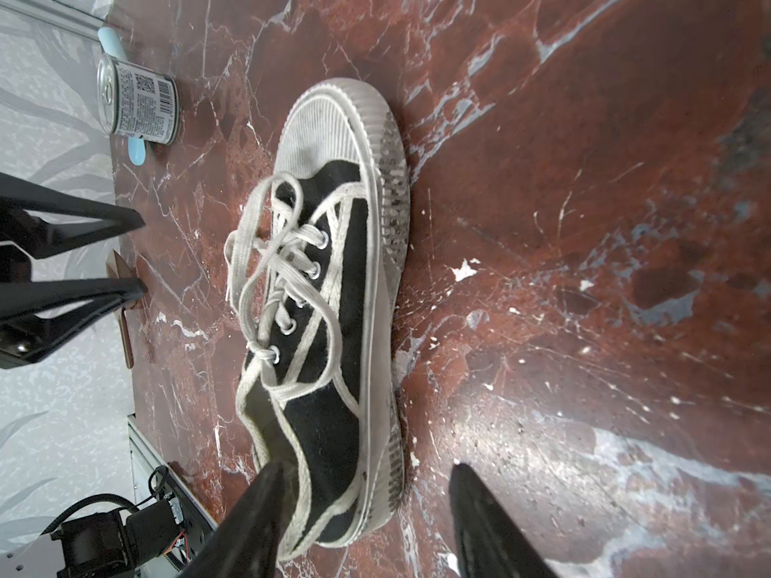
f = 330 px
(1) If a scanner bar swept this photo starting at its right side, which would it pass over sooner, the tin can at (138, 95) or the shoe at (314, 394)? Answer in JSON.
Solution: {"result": "the shoe"}
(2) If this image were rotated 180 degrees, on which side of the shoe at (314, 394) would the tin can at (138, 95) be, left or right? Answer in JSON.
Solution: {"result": "right"}
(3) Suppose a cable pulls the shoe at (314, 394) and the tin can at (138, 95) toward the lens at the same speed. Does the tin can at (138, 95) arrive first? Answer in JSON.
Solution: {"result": "no"}
